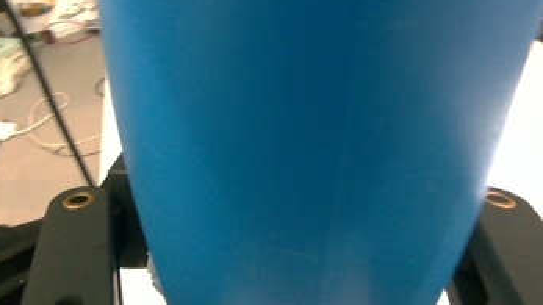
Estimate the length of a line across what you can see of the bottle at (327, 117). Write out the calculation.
Actual span ≈ 5.6 cm
Opposite edges: (118, 117), (506, 117)
Span in the image = 506 − 118 = 388 px
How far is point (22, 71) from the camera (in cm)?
197.2
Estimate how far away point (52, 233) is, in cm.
6.5
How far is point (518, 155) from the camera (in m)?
0.297
